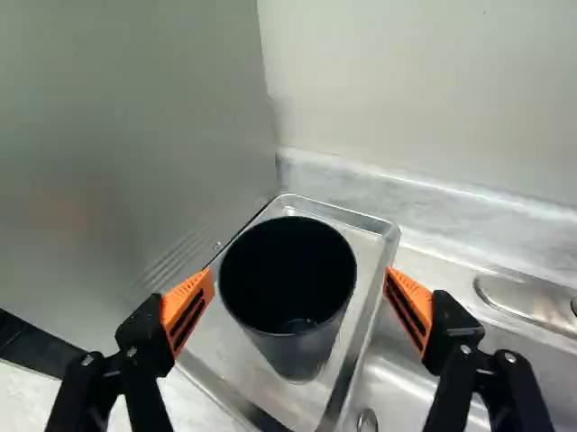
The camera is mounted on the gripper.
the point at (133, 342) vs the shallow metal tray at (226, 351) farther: shallow metal tray at (226, 351)
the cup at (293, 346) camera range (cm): 12.6
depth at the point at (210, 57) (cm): 21.5
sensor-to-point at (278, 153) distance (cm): 42.5
